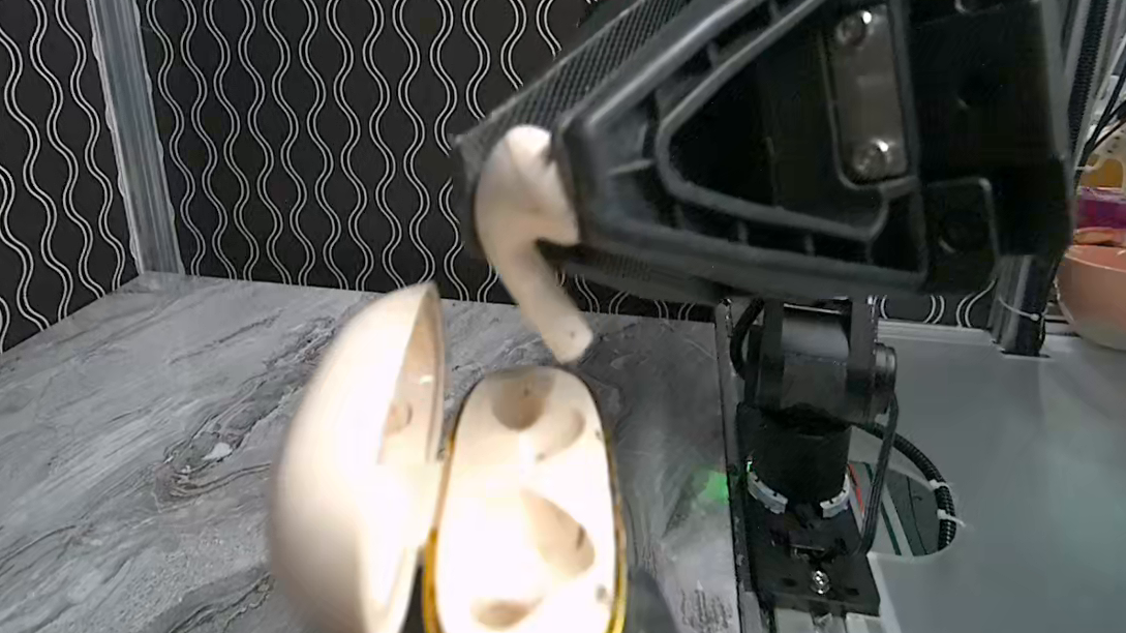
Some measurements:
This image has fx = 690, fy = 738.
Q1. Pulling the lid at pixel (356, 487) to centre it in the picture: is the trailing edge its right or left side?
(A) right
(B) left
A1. B

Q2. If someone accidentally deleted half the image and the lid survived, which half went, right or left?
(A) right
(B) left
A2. A

